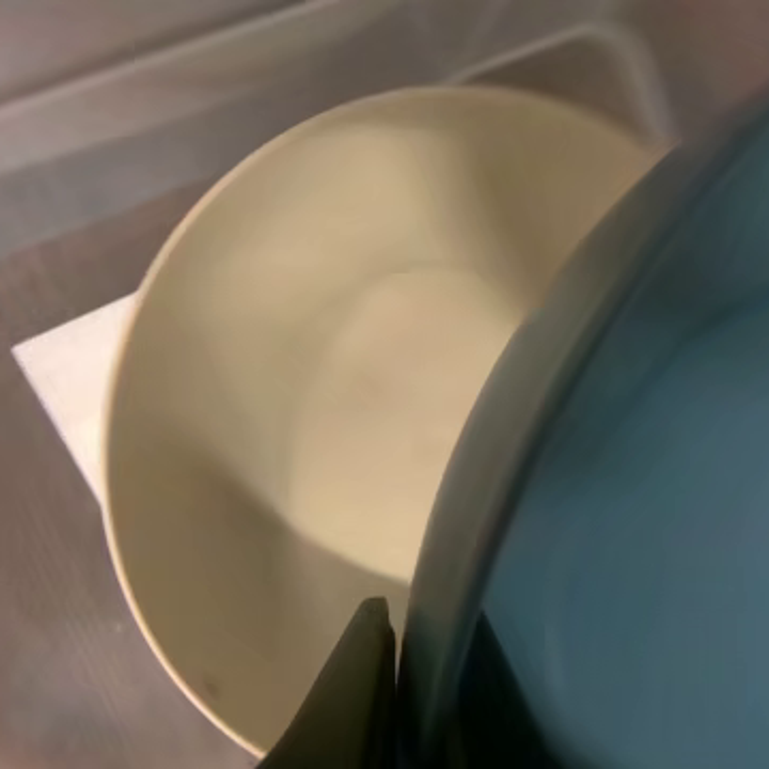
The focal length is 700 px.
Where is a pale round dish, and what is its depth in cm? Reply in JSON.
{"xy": [349, 278], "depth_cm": 22.7}
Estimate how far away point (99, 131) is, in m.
0.221
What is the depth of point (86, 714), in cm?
22.8
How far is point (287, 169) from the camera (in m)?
0.196
